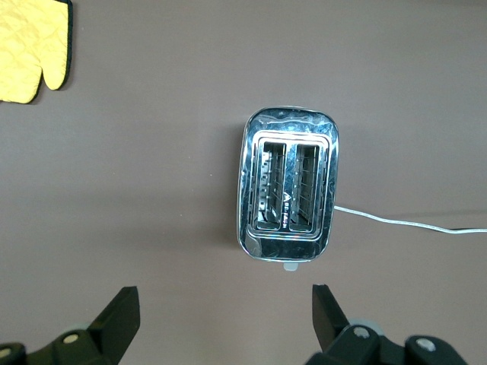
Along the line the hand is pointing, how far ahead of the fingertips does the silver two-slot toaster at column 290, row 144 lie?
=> Around 308 mm.
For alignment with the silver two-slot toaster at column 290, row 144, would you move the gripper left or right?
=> Right.
